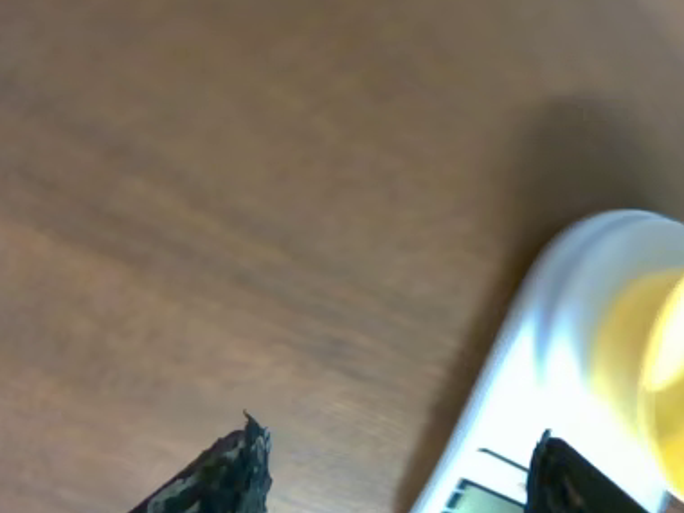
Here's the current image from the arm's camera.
### Say whether the spot at (438,454) sits closer to the lens than the spot at (51,17) does.
no

### Of the spot at (549,96) and the spot at (279,36), which has the smaller depth? Reply in plain English.
The nearer one is the spot at (279,36).

### What is the Euclidean distance between the spot at (227,89) and the spot at (438,454)? Round it. Reply in plain English.
About 20 cm.

### Checking: how far is the spot at (227,89) from my camera right now? Round it. Reply in plain English.
It's roughly 25 cm from the lens.

### what depth is the spot at (364,274) at
Round it. Reply in plain English.
Maybe 28 cm.

### what is distance of the spot at (168,78) to the camera
Round it. Reply in plain English.
The spot at (168,78) sits about 24 cm away.

### Now find how far the spot at (364,274) is from the spot at (549,96). Round it. Reply in plain English.
It comes to 15 cm.

### Kindly provide the distance between the spot at (51,17) and the spot at (168,78). Round it. Reply in plain English.
I get 4 cm.

